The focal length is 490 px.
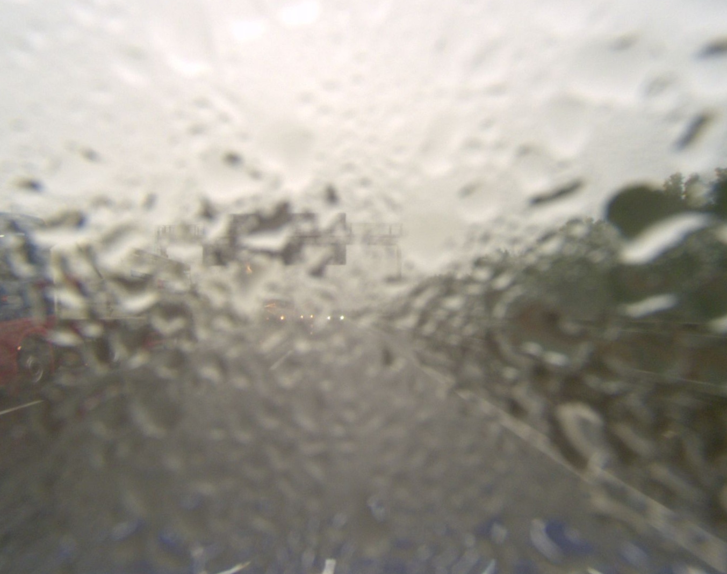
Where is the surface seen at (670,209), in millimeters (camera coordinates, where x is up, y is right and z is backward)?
(6924, 27860, -47394)

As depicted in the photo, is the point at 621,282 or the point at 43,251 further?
the point at 621,282

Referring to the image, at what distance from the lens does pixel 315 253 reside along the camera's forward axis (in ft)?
146

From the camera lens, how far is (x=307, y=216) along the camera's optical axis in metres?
44.7

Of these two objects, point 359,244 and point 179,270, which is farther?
point 359,244

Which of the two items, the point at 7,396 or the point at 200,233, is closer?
the point at 7,396

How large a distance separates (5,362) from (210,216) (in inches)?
1458

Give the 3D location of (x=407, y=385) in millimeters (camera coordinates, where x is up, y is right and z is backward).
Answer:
(-1890, 781, -9312)

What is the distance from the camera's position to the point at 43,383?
978cm

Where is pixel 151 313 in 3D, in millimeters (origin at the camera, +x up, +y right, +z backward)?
(-964, -7699, -17073)

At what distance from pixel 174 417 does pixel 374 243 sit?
121ft

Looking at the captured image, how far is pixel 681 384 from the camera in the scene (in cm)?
664

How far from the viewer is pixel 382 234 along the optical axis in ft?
144

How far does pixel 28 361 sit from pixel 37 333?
0.65 m

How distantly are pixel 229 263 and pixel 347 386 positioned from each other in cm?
3627

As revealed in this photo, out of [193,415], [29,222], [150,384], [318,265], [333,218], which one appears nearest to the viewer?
[193,415]

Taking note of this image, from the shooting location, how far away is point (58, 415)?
791 cm

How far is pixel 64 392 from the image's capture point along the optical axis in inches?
400

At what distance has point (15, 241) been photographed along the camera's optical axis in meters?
9.34

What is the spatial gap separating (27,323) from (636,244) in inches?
2171

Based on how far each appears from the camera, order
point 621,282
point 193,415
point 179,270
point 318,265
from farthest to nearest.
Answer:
point 621,282, point 318,265, point 179,270, point 193,415

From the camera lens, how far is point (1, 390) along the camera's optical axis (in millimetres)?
8568

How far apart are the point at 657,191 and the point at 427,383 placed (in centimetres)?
4874
